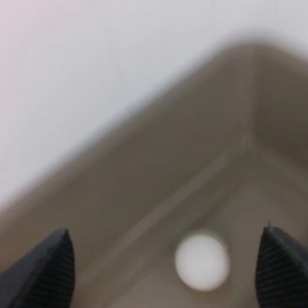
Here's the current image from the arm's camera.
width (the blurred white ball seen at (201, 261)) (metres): 0.042
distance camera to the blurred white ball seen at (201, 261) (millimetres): 278
